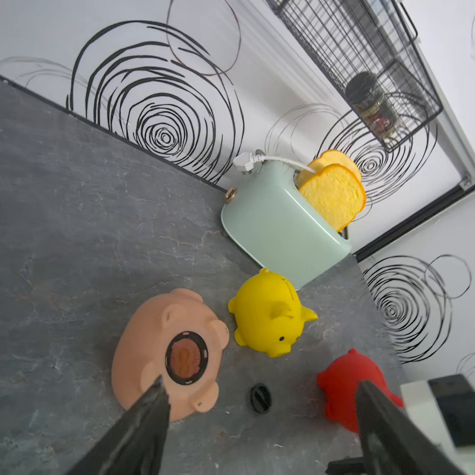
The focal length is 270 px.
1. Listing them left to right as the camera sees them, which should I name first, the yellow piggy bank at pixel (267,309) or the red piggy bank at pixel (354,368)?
the yellow piggy bank
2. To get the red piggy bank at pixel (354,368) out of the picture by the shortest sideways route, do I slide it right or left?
right
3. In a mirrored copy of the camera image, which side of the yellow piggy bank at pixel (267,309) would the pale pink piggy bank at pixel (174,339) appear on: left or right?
right
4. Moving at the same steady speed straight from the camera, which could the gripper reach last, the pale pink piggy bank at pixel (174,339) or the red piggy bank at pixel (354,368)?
the red piggy bank
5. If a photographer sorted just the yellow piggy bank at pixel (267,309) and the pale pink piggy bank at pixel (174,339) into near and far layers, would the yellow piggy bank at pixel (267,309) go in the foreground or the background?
the background
